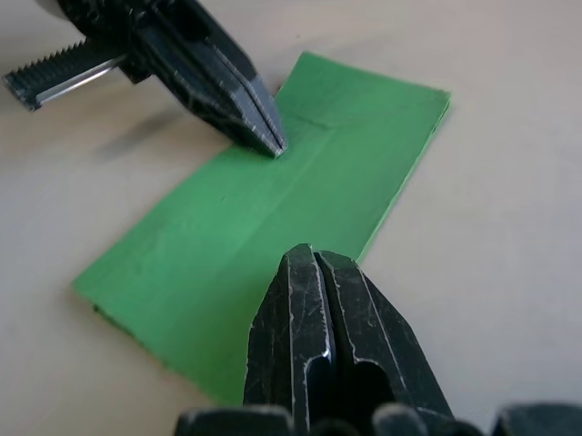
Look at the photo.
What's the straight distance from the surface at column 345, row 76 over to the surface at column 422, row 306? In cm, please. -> I get 11.0 cm.
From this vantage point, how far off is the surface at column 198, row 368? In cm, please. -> That's 9.3 cm.
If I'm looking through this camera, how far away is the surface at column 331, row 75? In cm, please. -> Roughly 16.6 cm.
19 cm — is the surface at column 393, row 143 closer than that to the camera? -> Yes
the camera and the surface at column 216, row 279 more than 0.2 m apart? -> No
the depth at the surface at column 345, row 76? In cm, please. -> Somewhere near 16.4 cm.
